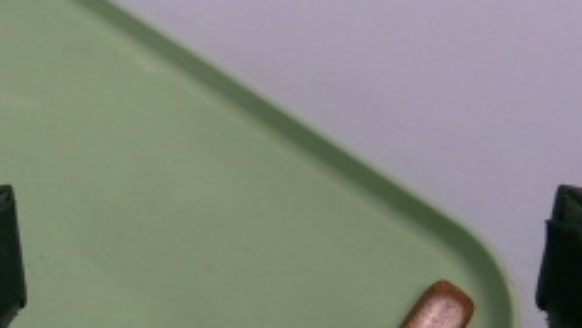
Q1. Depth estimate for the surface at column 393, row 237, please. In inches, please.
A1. ~8.0 in

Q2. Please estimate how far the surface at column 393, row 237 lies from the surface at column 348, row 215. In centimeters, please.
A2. ~1.8 cm

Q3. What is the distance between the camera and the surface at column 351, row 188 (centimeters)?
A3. ~21.2 cm

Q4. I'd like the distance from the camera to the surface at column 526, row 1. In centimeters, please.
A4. ~28.8 cm

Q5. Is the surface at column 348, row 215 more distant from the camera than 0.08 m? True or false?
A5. true

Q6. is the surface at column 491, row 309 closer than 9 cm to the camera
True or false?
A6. false

